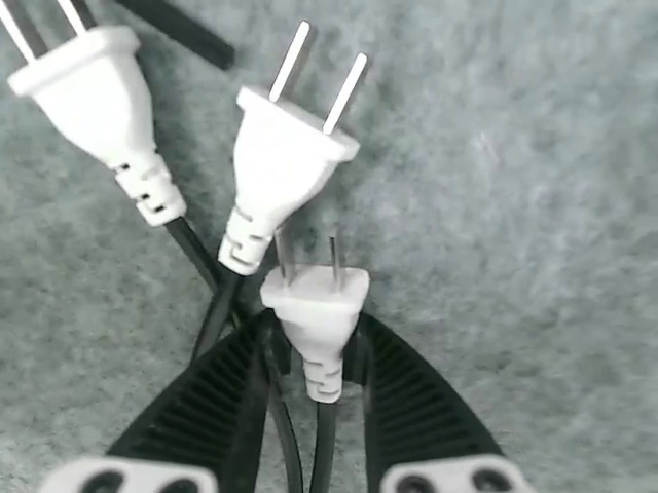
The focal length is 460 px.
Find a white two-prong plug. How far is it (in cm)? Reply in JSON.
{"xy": [316, 300], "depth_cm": 11.7}
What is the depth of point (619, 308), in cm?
13.6
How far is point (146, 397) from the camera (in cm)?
16.7
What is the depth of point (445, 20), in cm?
10.3
